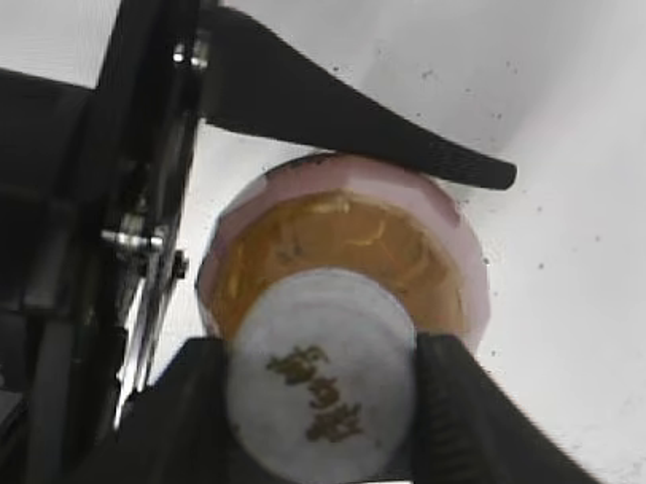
Measured at the fingertips, my distance to the cap @ column 322, row 397 is 0.014 m.
